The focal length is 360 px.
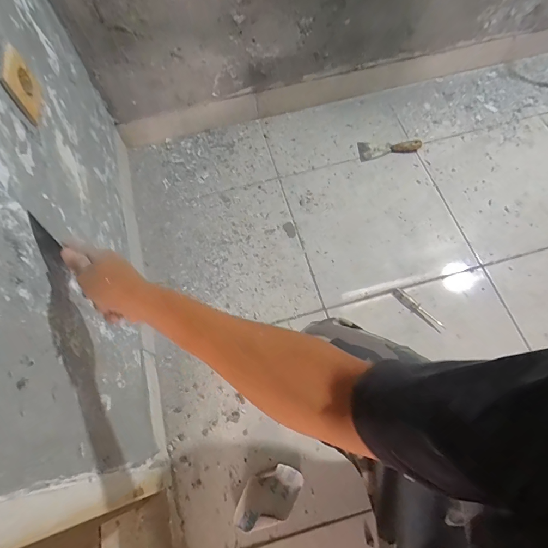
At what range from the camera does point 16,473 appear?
324mm

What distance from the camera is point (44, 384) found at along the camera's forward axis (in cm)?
39.8

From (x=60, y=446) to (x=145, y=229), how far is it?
64.0cm

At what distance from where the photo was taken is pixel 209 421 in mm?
758

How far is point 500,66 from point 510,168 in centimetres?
39.6

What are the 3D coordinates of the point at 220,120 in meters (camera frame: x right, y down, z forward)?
(-0.155, -0.448, 1.049)

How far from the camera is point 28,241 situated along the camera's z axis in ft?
1.433

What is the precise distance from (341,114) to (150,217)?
62.6cm

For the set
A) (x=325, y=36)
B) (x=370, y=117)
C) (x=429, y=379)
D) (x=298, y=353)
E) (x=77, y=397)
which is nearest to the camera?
(x=429, y=379)

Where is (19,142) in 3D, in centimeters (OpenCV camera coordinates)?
(-33.7, -17.4, 47.6)

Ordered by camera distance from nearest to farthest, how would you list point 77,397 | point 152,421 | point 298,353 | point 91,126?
point 298,353
point 77,397
point 152,421
point 91,126

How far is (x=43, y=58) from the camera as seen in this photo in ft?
2.010

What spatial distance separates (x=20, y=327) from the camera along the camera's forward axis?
14.99 inches

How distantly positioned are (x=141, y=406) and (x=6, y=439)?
1.205ft

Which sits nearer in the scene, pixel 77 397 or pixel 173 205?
pixel 77 397

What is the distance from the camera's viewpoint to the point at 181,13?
0.777 meters

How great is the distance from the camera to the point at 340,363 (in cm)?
34.8

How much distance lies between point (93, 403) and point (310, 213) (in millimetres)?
673

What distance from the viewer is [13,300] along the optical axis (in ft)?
1.248

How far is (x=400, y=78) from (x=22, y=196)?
3.481ft

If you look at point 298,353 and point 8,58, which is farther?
point 8,58

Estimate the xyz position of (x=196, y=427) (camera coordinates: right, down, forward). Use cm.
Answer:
(-16.2, 32.4, 75.6)

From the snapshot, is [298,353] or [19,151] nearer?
[298,353]
